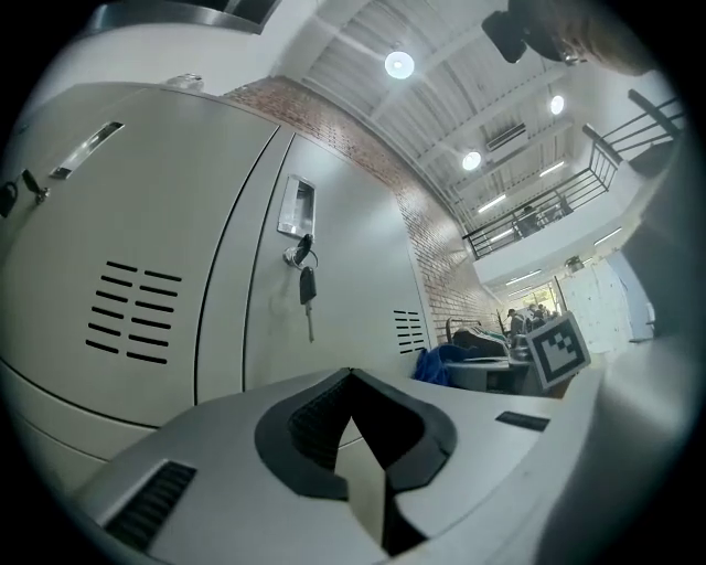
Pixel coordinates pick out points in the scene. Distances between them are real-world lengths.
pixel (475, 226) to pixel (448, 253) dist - 3.27m
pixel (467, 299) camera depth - 2.12m
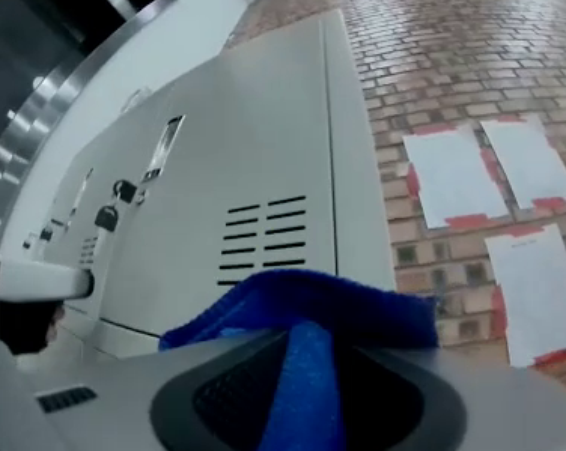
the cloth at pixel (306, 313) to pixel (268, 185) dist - 0.10m
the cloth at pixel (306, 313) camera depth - 0.11m
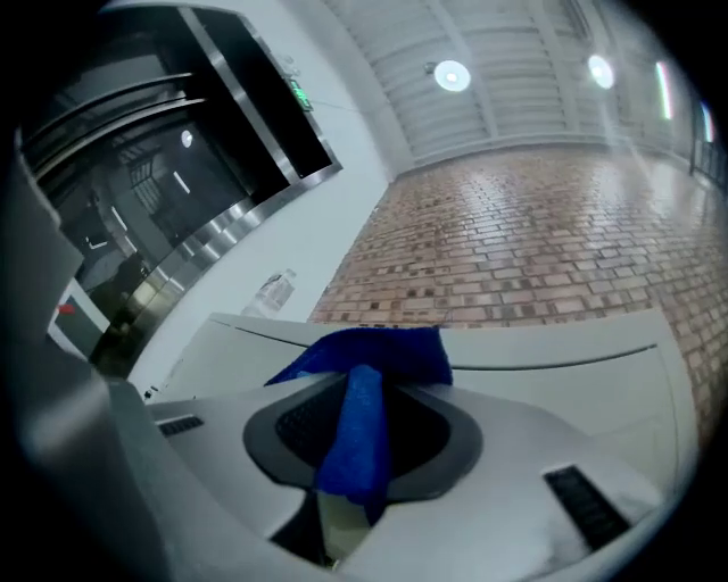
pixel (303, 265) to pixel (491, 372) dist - 0.95m
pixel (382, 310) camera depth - 0.74m
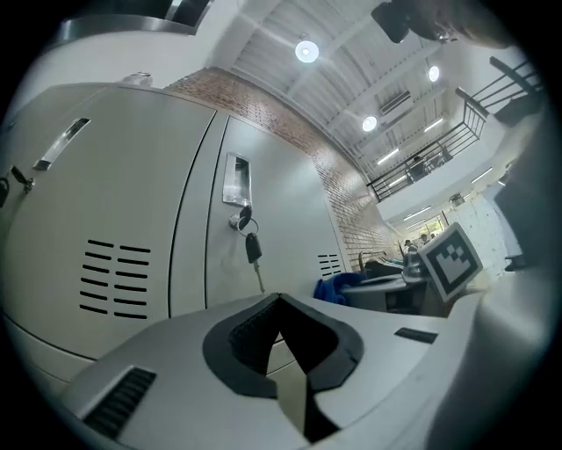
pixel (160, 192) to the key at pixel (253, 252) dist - 0.12m
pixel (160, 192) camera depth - 0.11m
